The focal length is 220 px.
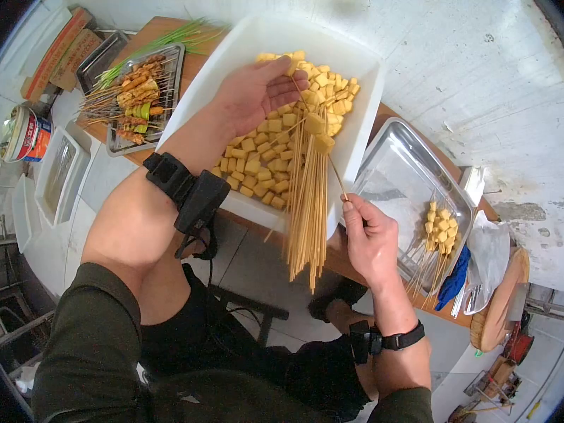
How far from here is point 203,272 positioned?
2.378 ft

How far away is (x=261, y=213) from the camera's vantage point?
12.69 inches

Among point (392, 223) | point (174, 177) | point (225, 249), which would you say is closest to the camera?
point (174, 177)

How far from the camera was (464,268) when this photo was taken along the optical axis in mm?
468

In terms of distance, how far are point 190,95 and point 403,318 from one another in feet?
1.586

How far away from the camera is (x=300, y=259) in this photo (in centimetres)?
30.9

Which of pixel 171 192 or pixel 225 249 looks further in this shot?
pixel 225 249

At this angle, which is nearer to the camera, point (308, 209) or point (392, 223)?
point (392, 223)

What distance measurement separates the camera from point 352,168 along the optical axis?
0.340m

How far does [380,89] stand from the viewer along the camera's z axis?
340 millimetres

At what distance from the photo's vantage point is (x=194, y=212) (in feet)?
0.711

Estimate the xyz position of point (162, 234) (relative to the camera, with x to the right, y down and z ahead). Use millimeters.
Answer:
(-133, 26, 214)

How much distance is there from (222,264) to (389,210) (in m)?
0.566

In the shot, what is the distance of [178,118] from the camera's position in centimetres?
30.6

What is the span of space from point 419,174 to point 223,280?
2.316 ft

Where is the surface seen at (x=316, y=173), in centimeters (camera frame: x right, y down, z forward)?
(5.7, -6.4, 35.6)

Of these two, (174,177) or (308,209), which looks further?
(308,209)

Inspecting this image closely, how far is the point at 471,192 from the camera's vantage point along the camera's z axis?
45.1 centimetres

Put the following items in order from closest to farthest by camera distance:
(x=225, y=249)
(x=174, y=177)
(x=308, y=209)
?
(x=174, y=177), (x=308, y=209), (x=225, y=249)

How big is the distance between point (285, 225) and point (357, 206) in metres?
0.111

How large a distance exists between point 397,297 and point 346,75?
0.477m

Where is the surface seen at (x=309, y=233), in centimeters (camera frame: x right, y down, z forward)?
(4.1, 3.3, 32.2)

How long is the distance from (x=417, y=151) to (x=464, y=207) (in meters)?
0.235
